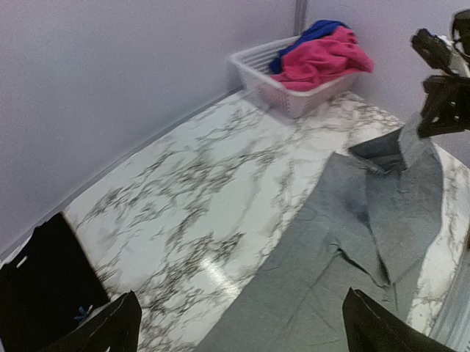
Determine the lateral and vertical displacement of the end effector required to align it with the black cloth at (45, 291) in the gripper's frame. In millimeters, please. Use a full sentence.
To center the black cloth at (45, 291) on the tool axis, the gripper moves 355 millimeters left and 230 millimeters down.

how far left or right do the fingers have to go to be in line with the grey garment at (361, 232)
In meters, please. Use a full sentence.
To line the gripper up with the grey garment at (361, 232), it needs to move 0.212 meters right.

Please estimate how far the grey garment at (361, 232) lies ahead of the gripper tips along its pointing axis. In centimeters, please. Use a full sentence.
The forward offset of the grey garment at (361, 232) from the gripper's fingertips along the tool axis is 25.7 centimeters.

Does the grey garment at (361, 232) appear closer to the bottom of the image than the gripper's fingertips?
No.

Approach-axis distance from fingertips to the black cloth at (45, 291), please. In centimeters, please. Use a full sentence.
The remaining forward travel before the fingers are even with the black cloth at (45, 291) is 14.7 centimeters.

